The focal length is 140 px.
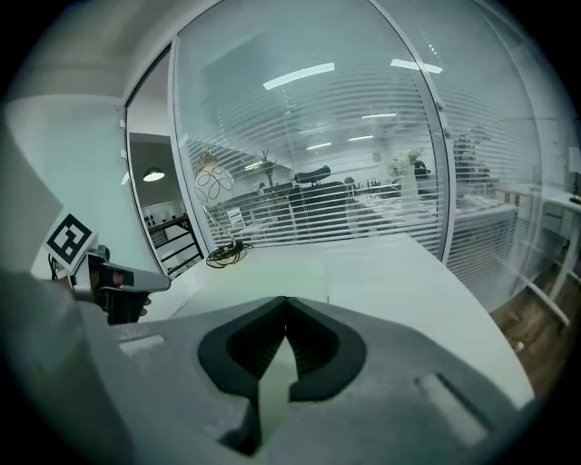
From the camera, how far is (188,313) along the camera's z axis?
23.5 cm

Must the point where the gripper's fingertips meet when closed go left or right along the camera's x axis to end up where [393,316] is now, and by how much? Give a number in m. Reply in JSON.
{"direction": "right", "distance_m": 0.162}

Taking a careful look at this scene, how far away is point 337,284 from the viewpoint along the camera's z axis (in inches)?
10.15

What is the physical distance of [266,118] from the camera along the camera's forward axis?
392 millimetres

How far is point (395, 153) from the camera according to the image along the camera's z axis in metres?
0.333

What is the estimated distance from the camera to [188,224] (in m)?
1.527

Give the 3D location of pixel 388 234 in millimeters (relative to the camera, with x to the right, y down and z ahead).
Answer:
(329, 12, 398)

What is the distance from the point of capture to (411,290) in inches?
7.37

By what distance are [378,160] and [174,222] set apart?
200.2 centimetres

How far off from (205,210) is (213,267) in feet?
0.704

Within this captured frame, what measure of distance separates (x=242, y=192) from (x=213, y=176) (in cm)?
16.4

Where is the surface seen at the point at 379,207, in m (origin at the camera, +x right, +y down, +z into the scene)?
(0.295, -0.077, 0.399)

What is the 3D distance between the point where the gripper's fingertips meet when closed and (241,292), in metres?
0.220

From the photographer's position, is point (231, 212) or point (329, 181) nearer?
point (329, 181)

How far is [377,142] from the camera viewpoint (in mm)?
338

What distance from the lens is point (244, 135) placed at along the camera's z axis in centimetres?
43.0

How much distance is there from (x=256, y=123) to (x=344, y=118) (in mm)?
297

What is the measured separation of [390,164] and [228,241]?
27.29 inches

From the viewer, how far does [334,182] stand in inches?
16.26

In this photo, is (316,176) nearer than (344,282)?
No

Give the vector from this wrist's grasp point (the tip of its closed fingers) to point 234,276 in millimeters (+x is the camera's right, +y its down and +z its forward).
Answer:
(-147, 75, 252)

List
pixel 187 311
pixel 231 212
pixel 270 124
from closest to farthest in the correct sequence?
pixel 187 311, pixel 270 124, pixel 231 212

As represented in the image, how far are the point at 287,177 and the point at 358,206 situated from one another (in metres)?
0.254

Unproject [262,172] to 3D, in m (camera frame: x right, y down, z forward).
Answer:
(-0.096, -0.210, 0.461)

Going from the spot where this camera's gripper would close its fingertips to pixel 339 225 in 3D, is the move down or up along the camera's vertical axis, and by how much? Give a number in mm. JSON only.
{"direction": "up", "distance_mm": 71}

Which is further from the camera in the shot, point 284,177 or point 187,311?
point 284,177

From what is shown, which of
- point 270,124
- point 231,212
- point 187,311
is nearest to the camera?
point 187,311
